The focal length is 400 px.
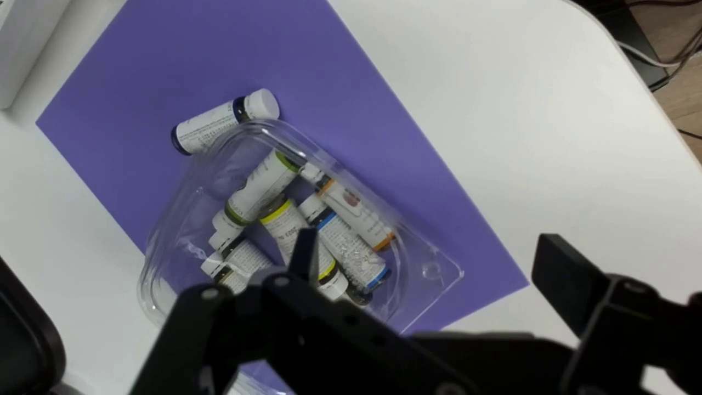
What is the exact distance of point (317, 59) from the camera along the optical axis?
0.26 metres

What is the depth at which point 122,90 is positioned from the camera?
0.31 metres

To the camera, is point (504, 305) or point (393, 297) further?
point (504, 305)

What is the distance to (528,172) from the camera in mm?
252

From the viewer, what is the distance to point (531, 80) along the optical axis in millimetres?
237

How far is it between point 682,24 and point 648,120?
31.04 inches

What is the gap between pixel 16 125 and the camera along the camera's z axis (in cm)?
35.0

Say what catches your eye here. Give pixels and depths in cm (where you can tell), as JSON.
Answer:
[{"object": "loose vial", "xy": [219, 126], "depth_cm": 27.1}, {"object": "container", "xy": [191, 220]}]

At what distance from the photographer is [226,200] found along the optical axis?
29.6 cm

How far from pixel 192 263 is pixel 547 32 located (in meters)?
0.31

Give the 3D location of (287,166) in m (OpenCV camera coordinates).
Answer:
(-0.044, -0.023, 0.272)

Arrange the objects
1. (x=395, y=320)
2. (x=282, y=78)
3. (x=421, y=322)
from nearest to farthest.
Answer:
(x=395, y=320)
(x=282, y=78)
(x=421, y=322)

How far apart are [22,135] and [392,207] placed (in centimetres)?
32.9

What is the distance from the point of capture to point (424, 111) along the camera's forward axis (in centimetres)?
25.7

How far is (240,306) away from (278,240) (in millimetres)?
154

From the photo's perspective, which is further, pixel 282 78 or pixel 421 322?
pixel 421 322

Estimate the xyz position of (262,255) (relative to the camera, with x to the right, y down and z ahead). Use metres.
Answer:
(-0.069, 0.043, 0.310)

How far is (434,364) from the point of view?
76 millimetres
